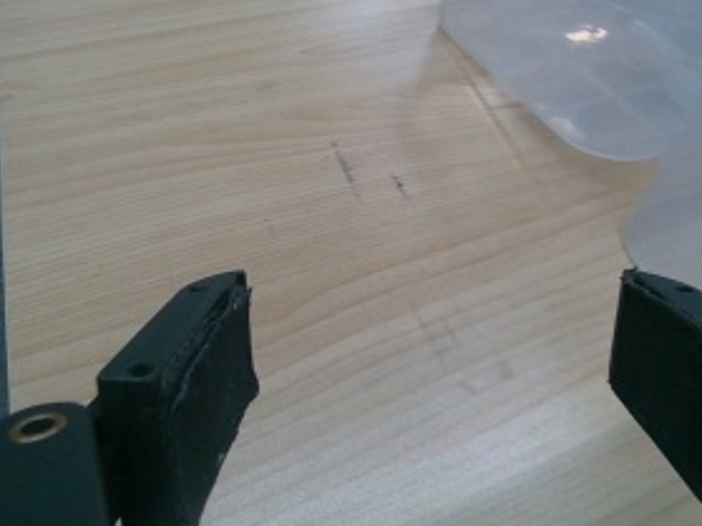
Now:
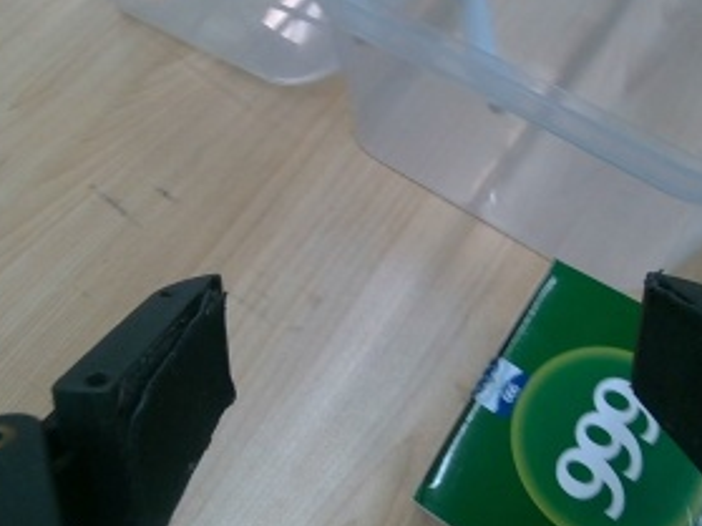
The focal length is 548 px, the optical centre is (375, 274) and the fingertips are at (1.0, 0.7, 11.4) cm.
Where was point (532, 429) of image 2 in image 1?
out of view
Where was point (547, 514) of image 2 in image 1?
out of view
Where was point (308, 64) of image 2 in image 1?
[618, 142]
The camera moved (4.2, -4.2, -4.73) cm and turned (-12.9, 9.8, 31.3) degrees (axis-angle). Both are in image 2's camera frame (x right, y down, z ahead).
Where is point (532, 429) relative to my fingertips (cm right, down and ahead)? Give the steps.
Same point in image 1: out of view, so can't triangulate
Estimated depth ≈ 15.4 cm
Right of the camera = (x − centre x) × depth / focal length = (532 − 375) × 15.4 / 548 = 4.4 cm
Down from the camera = (y − centre y) × depth / focal length = (429 − 274) × 15.4 / 548 = 4.4 cm
Offset = (right, down, depth) − fingertips = (4.4, 4.4, 15.4) − (1.0, 0.7, 11.4) = (3.4, 3.7, 4.0) cm
Between the fingers? no
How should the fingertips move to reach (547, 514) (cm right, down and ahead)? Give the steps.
Same point in image 1: out of view, so can't triangulate
Estimated depth ≈ 14.5 cm
Right of the camera = (x − centre x) × depth / focal length = (547 − 375) × 14.5 / 548 = 4.6 cm
Down from the camera = (y − centre y) × depth / focal length = (514 − 274) × 14.5 / 548 = 6.4 cm
Offset = (right, down, depth) − fingertips = (4.6, 6.4, 14.5) − (1.0, 0.7, 11.4) = (3.6, 5.7, 3.1) cm
Between the fingers? no
